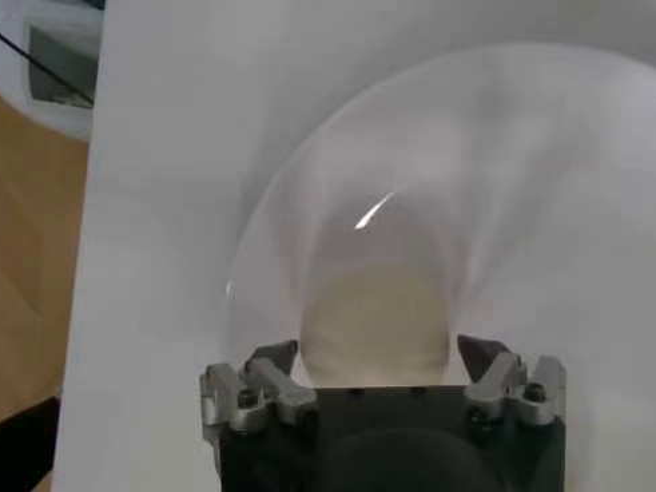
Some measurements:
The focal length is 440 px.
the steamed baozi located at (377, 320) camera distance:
229 millimetres.
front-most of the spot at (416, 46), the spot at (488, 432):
The spot at (488, 432).
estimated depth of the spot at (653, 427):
230 millimetres.
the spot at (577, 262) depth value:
233 millimetres.
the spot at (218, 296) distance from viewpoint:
268 millimetres.
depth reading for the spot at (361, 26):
250 millimetres.
